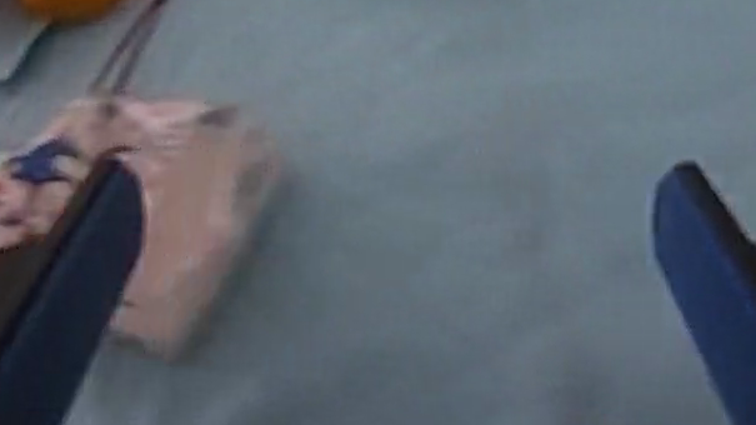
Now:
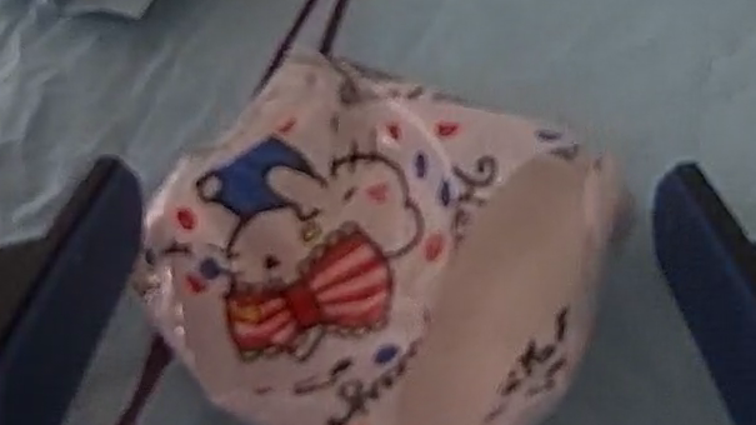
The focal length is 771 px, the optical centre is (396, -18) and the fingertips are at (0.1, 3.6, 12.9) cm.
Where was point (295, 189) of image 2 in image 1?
[71, 168]
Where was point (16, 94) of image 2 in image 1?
out of view
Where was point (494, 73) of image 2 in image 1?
[224, 92]
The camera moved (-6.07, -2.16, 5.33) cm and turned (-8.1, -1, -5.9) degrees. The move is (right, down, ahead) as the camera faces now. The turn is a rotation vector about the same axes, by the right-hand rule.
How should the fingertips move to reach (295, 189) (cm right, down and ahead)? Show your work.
Match in image 1: (71, 168)
Lens distortion: too large to triangulate
Estimated depth ≈ 12.0 cm
Right of the camera = (x − centre x) × depth ÷ focal length = (295 − 396) × 12.0 ÷ 771 = -1.6 cm
Down from the camera = (y − centre y) × depth ÷ focal length = (189 − (-18)) × 12.0 ÷ 771 = 3.2 cm
Offset = (right, down, depth) − fingertips = (-1.6, 3.2, 12.0) − (0.1, 3.6, 12.9) = (-1.7, -0.4, -0.9) cm
Between the fingers? yes
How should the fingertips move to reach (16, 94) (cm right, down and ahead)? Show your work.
Match in image 1: out of view, so can't triangulate
Estimated depth ≈ 16.1 cm
Right of the camera ≈ -8.8 cm
Down from the camera ≈ 2.6 cm
Offset = (right, down, depth) − fingertips = (-8.8, 2.6, 16.1) − (0.1, 3.6, 12.9) = (-8.9, -1.0, 3.2) cm
Between the fingers? no
